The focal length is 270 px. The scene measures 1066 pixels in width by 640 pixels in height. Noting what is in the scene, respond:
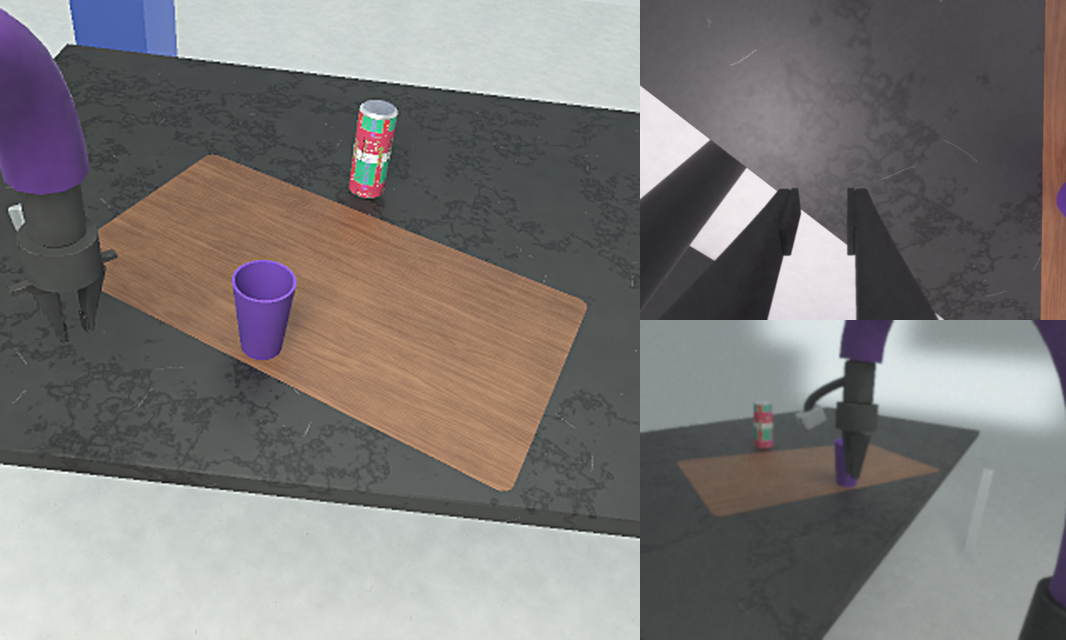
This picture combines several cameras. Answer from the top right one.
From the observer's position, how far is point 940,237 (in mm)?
222

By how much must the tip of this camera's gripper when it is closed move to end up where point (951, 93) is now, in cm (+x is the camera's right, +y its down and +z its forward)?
(7.2, -5.6, 6.5)

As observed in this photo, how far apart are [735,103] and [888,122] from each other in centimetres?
9.9

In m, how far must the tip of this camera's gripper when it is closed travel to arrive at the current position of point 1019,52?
0.140

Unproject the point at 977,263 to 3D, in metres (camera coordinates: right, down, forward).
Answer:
(0.110, 0.092, 0.236)

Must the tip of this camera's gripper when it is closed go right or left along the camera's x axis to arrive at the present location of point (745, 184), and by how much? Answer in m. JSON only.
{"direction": "left", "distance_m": 0.530}

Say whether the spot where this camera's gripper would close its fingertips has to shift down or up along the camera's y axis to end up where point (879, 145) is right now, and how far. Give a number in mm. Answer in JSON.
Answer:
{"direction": "up", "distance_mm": 25}

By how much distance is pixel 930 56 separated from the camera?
0.504 ft

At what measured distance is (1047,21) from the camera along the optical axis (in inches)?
5.63

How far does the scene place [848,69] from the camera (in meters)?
0.158

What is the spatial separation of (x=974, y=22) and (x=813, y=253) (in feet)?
5.160

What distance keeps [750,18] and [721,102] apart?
5.5 cm

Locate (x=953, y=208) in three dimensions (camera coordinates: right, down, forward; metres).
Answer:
(0.079, 0.038, 0.207)

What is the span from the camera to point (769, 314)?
73.65 inches

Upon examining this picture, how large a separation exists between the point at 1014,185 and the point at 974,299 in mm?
135

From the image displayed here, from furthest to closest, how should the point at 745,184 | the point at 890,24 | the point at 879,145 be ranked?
the point at 745,184 > the point at 879,145 > the point at 890,24

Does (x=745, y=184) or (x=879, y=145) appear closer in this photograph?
(x=879, y=145)

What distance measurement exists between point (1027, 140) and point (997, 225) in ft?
0.246

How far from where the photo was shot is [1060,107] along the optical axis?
0.543 feet

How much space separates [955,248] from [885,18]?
0.616 feet

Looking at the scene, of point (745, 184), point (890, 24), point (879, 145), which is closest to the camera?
point (890, 24)

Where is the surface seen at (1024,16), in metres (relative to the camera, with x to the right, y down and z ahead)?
(0.091, -0.077, 0.142)

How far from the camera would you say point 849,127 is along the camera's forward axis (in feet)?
0.580

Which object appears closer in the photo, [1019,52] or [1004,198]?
[1019,52]

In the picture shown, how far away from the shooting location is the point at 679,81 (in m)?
0.165

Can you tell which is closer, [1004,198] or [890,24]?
[890,24]

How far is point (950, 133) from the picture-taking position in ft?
0.579
